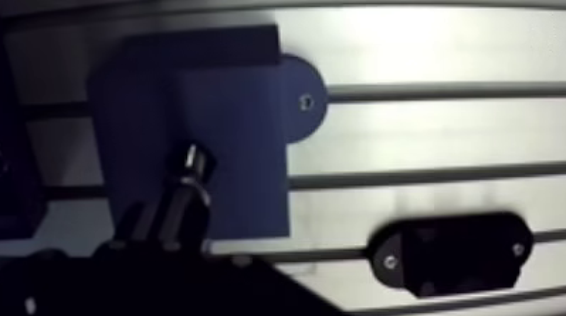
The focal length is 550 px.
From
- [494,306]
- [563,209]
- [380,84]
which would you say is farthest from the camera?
[494,306]

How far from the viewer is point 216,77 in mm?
194

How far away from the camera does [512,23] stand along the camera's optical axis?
0.256m

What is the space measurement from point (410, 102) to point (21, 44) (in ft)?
0.668

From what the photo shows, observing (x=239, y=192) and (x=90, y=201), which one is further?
(x=90, y=201)

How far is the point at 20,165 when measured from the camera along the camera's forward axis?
26.5 cm

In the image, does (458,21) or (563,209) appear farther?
(563,209)

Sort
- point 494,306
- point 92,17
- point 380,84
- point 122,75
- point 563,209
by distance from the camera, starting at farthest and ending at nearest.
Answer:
point 494,306, point 563,209, point 380,84, point 92,17, point 122,75

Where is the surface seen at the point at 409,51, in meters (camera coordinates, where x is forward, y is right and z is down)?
(0.262, 0.063, -0.053)

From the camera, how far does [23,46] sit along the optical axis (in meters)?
0.254

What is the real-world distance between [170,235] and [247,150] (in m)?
0.068

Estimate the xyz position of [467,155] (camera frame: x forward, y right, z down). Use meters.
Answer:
(0.289, 0.102, -0.002)

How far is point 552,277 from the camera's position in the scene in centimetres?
33.2

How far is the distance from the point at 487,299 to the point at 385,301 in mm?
74

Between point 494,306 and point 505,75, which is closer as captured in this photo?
point 505,75

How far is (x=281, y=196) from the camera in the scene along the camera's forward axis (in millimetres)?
214

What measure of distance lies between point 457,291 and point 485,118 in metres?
0.096

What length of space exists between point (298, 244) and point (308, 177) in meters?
0.041

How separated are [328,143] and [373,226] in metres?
0.059

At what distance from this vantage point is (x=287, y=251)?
1.043 ft

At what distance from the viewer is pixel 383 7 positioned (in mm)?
252

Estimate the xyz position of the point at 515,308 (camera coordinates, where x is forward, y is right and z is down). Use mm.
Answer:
(344, 162, 105)

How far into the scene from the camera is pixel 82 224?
0.983ft
